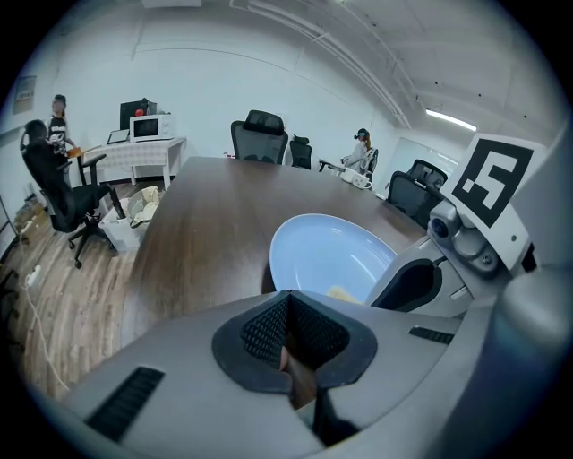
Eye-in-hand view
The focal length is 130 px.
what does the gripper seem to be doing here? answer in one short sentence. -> it seems to be handling something small at the table, near a blue plate.
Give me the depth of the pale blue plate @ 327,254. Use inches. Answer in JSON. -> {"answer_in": 8.7}
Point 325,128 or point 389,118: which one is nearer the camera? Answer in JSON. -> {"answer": "point 325,128"}
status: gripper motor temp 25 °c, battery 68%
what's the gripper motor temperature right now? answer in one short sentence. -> the gripper motor is at 25 °c.
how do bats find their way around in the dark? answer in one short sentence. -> most bats use echolocation, making calls and listening for the echoes.
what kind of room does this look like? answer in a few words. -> an office or meeting room
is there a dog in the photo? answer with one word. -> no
